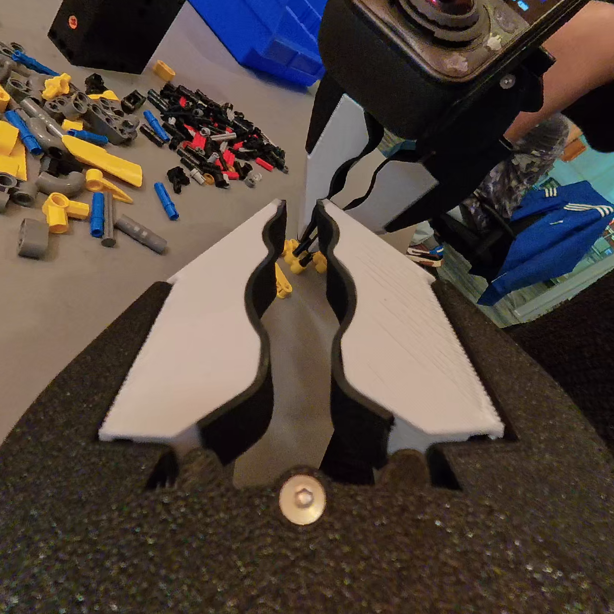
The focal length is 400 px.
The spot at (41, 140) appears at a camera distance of 17 centimeters.
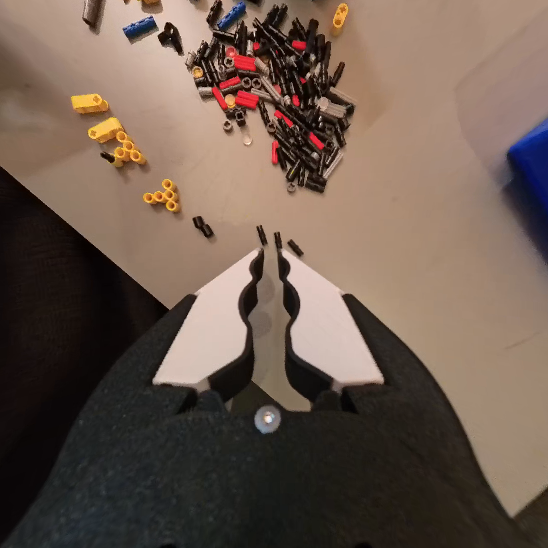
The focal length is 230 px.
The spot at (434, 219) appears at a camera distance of 19 centimeters.
